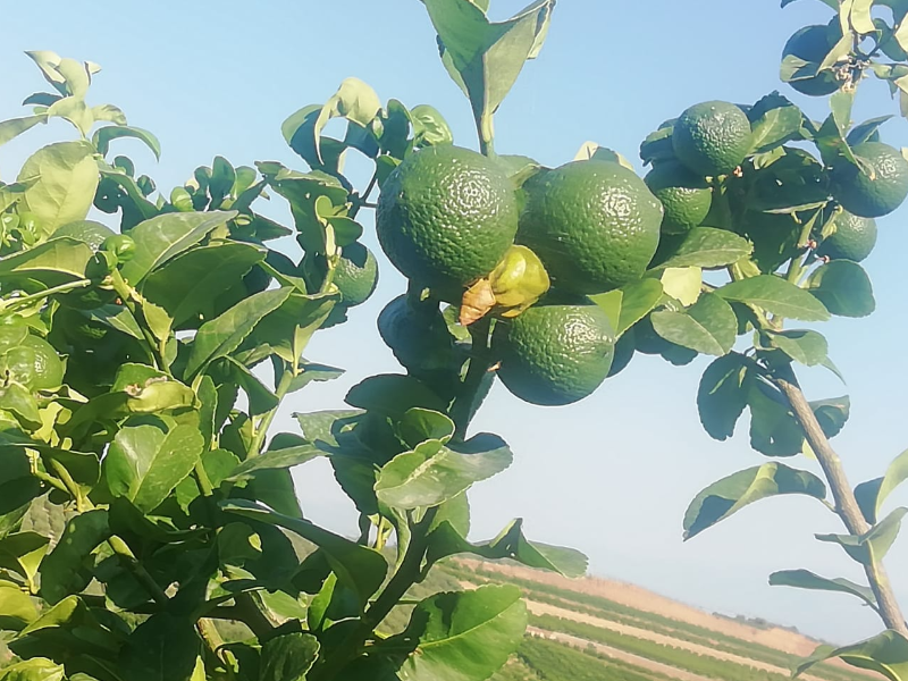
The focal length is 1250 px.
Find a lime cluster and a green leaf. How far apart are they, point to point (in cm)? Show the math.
Lime cluster: pixel (526, 236), depth ≈ 51.1 cm
Green leaf: pixel (333, 545), depth ≈ 50.6 cm
Offset across the image ≈ 14.7 cm
Depth offset = 51.1 - 50.6 = 0.5 cm
Straight-line distance = √(offset across the image² + depth offset²) = √(14.7² + 0.5²) = 14.7 cm
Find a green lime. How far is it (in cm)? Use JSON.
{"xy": [446, 216], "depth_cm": 46.7}
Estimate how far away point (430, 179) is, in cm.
48.3
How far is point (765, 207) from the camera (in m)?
0.683
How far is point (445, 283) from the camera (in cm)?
48.3
